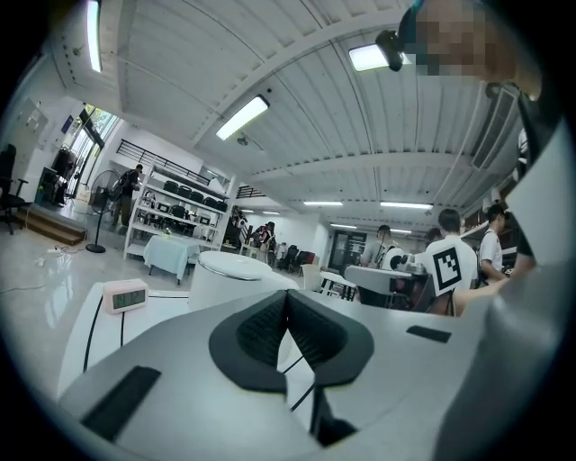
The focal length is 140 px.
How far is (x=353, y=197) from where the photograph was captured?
3.869 meters

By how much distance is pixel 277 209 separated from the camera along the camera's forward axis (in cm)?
543.0

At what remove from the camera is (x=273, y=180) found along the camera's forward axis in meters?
4.057

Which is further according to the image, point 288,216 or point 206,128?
point 288,216

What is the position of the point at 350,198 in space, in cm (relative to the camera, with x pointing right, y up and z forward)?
(199.4, 91.2, 398.4)

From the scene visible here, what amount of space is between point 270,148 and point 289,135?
2.003 feet

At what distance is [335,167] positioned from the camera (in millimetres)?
2476

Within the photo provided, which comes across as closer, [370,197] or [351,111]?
[351,111]

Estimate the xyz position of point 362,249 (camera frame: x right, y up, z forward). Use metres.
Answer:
(2.918, -0.868, 4.837)

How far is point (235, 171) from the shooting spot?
3.656 meters

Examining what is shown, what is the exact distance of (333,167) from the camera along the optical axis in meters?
2.505

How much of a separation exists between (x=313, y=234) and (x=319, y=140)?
335.4cm

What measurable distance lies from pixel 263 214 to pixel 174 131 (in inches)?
170.39

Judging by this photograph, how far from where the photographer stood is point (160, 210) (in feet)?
7.007

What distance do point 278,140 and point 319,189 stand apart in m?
2.042

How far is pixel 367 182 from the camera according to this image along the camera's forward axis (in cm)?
287.4

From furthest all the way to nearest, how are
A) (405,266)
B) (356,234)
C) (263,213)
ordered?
(263,213), (356,234), (405,266)

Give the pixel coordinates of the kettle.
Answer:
(232, 275)
